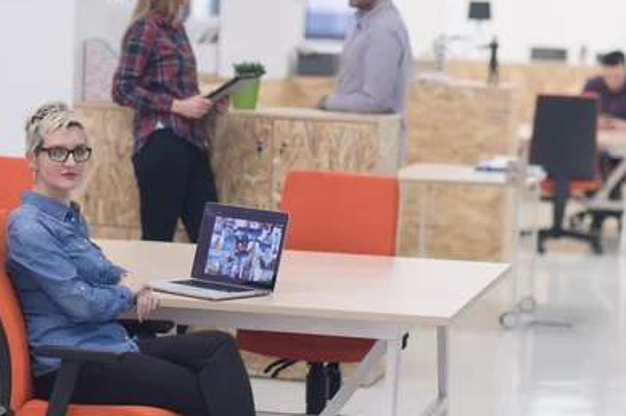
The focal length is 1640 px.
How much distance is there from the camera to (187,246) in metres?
5.77

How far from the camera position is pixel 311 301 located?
4581 mm

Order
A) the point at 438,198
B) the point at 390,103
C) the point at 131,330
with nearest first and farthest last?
1. the point at 131,330
2. the point at 390,103
3. the point at 438,198

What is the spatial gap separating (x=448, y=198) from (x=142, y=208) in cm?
351

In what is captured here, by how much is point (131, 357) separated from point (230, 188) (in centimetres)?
262

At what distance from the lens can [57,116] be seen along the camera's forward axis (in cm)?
452

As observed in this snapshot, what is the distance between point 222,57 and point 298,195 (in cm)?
544

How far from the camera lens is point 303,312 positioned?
4.47 meters

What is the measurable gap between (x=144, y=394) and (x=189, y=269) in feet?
2.89

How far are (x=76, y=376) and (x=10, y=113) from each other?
10.0 ft

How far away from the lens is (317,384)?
5.67m

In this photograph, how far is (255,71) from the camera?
704cm

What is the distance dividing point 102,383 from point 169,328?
3.06ft

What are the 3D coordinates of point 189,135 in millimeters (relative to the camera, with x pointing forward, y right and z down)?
(6669, -503, -294)

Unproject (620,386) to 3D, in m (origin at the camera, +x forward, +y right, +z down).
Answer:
(7.14, 1.34, 0.78)

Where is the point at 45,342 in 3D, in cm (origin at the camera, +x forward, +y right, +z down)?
(439, -72, 36)

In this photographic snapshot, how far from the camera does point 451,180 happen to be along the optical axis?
25.7 feet

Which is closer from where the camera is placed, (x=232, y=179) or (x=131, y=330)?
(x=131, y=330)

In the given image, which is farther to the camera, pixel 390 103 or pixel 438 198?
pixel 438 198

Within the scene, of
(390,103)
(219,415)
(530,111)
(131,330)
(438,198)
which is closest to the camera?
(219,415)

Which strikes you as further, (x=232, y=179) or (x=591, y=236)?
(x=591, y=236)

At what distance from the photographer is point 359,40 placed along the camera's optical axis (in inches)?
275

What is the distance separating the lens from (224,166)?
6.95 m
